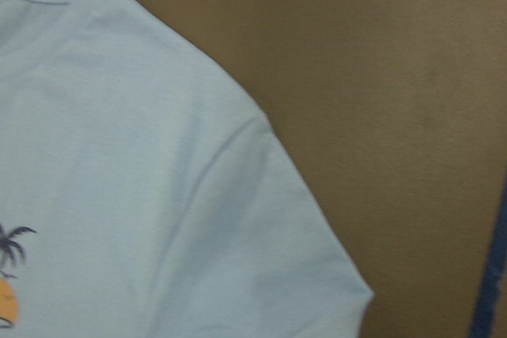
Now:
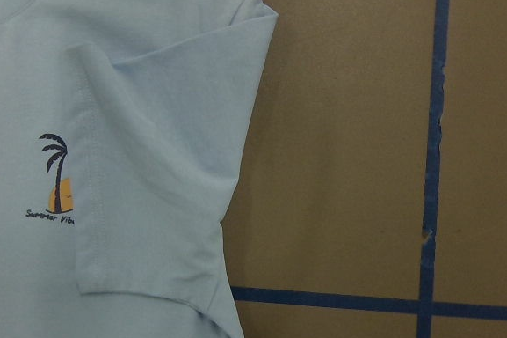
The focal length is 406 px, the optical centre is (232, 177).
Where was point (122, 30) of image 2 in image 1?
[106, 124]
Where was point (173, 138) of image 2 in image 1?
[121, 264]
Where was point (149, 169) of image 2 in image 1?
[82, 294]
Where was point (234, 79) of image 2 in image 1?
[210, 214]
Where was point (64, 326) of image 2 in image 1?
out of view
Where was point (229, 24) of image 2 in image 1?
[224, 147]
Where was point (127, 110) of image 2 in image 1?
[81, 216]
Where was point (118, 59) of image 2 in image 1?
[90, 155]
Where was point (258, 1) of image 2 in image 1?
[265, 128]
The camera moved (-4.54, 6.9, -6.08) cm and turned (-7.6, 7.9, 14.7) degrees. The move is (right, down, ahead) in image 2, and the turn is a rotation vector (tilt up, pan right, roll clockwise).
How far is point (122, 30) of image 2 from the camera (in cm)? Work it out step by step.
Match in image 1: (106, 124)
Lens distortion: small
With the camera's turn undone = (106, 124) rotated by (7.6, -7.9, -14.7) degrees = (21, 108)
Parallax in x = 21 - 122 = -101 px
Pixels from centre = 21 - 232 = -211 px
Depth = (focal length * move right - pixels from centre * move ahead) / parallax = (406 * (-4.54) - (-211) * (-6.08)) / (-101) = (-1843.24 - 1282.88) / (-101) = -3126.12 / (-101) = 31.0 cm
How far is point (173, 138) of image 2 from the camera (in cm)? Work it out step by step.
Match in image 1: (121, 264)
Lens distortion: small
With the camera's turn undone = (121, 264) rotated by (7.6, -7.9, -14.7) degrees = (82, 245)
Parallax in y = 245 - 138 = 107 px
Pixels from centre = 245 - 177 = 68 px
Depth = (focal length * move down - pixels from centre * move ahead) / parallax = (406 * 6.9 - 68 * (-6.08)) / 107 = (2801.4 - (-413.44)) / 107 = 3214.84 / 107 = 30.0 cm
